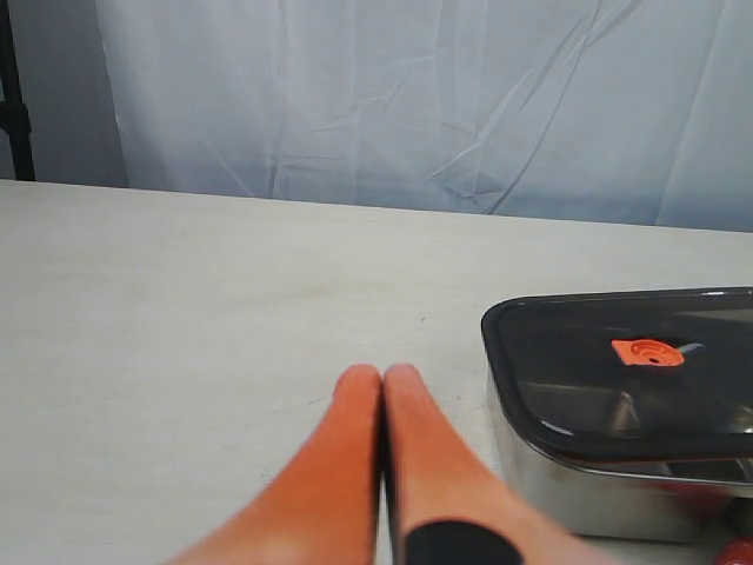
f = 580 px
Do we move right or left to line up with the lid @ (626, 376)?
Right, as far as I can tell.
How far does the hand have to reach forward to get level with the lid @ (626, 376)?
Roughly 7.3 inches ahead of the tips.
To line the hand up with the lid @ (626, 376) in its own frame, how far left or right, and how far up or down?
Go 5.5 inches to the right and 4.2 inches down.
